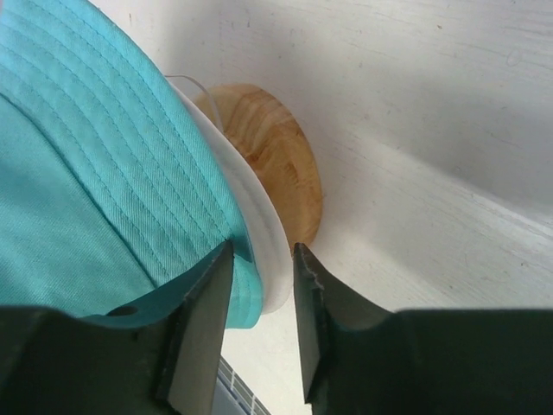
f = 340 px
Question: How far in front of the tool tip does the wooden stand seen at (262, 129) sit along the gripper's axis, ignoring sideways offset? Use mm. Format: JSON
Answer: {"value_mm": 105}

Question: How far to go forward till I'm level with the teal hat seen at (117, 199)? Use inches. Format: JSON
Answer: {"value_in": 0.5}

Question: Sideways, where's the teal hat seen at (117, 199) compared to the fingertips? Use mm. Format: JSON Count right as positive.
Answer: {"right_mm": -62}

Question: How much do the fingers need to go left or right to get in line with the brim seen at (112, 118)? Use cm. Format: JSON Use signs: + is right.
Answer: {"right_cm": -6.1}

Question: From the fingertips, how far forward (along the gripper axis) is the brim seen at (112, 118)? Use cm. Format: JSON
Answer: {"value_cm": 3.4}

